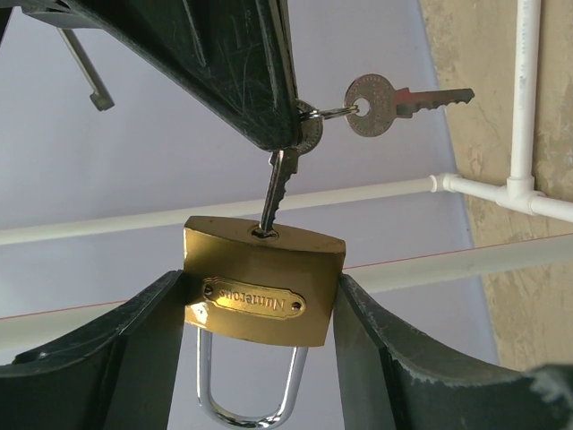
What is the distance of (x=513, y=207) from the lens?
1.826 feet

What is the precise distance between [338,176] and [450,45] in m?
0.306

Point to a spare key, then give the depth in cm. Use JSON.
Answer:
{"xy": [383, 94], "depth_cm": 12.5}

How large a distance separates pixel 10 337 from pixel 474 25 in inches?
28.66

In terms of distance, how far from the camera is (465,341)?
0.725 m

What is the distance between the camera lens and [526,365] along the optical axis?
2.031 feet

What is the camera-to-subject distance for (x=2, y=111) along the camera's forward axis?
25.74 inches

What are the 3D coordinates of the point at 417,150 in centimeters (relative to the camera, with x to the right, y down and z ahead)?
(25.7, -12.6, 75.9)

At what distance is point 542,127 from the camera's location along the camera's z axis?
523 mm

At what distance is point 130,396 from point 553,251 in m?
0.385

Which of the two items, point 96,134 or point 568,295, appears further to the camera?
point 96,134

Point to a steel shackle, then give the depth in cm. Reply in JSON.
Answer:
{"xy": [204, 369], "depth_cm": 16.7}

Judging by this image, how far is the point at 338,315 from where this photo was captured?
0.124 meters

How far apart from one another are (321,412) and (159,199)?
1.565 feet

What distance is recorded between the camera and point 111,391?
0.074 metres

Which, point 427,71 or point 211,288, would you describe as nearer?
point 211,288

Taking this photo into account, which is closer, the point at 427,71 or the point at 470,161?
the point at 470,161

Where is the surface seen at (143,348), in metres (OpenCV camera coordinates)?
(-0.034, 0.032, 0.091)

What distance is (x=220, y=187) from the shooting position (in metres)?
0.696
